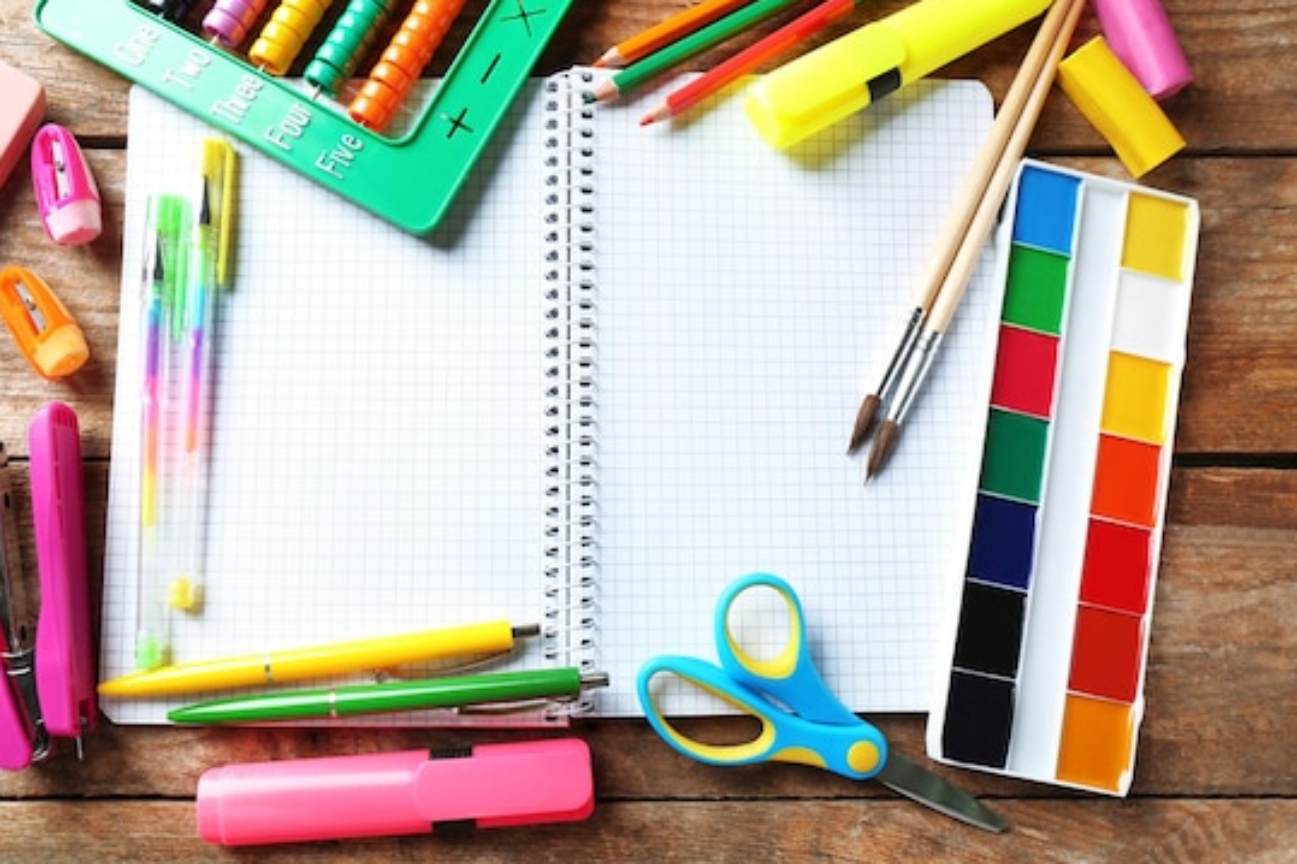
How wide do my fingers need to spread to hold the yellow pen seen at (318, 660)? The yellow pen seen at (318, 660): about 0.9 cm.
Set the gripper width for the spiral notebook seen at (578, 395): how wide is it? Somewhere near 29.3 cm.
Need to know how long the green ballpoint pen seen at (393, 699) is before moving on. 13.8 cm or so.
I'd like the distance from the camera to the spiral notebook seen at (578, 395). Its depth is about 65.2 cm.
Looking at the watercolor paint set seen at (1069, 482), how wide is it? I'd say 6.1 cm.
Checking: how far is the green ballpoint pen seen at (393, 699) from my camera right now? Looks like 62.2 cm.
